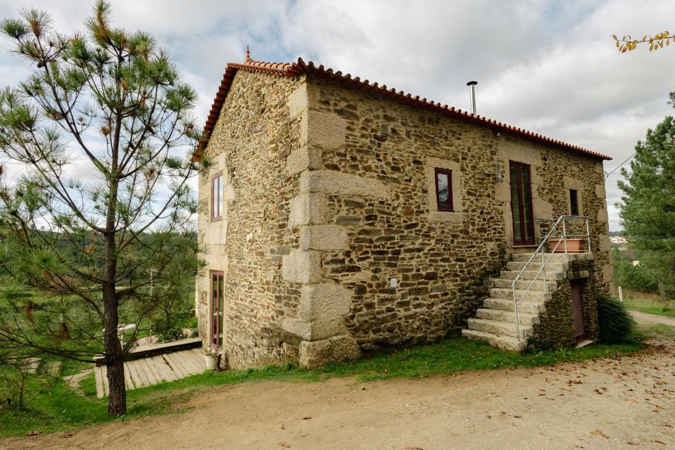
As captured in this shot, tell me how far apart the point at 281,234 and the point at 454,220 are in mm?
3690

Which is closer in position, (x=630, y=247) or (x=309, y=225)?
(x=309, y=225)

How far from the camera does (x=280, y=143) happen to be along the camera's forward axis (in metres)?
6.72

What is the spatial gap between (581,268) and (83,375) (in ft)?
38.2

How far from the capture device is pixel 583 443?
3.33 m

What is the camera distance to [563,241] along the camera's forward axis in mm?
8143

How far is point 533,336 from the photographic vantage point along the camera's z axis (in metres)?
6.28

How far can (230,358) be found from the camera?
8459 mm

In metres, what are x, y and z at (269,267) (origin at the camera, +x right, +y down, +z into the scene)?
(-1.29, 0.80, 6.90)

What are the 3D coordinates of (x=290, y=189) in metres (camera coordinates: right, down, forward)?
(-0.83, -0.64, 6.36)

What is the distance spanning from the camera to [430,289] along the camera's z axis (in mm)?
6984

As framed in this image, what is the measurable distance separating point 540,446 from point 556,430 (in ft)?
1.56

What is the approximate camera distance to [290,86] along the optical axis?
21.3ft

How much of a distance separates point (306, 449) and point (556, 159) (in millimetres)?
10105

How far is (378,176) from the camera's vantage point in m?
6.52

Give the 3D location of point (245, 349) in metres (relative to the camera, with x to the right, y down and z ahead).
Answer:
(-1.95, 2.66, 7.78)

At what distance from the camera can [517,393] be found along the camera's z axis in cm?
461

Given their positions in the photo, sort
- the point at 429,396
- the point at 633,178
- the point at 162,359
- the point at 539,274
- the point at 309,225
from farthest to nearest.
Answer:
the point at 633,178 > the point at 162,359 > the point at 539,274 > the point at 309,225 > the point at 429,396

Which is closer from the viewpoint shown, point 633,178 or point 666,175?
point 666,175

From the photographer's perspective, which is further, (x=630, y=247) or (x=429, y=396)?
(x=630, y=247)

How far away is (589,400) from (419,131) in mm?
5254

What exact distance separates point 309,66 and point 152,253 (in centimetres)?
372

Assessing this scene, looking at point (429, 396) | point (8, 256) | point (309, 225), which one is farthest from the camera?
point (309, 225)
